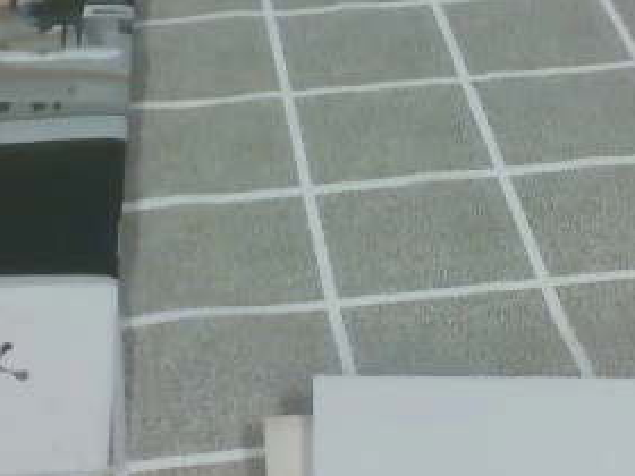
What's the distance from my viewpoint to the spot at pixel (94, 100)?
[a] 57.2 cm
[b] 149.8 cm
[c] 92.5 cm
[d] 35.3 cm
[d]

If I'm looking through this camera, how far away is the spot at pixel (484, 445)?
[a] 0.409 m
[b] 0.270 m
[b]

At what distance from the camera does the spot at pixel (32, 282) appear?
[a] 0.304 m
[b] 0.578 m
[a]

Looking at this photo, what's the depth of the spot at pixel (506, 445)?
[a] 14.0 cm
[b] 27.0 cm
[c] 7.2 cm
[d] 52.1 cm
[b]

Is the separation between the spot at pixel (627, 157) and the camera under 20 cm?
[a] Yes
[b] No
[b]

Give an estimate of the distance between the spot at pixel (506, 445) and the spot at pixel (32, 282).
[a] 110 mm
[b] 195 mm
[a]

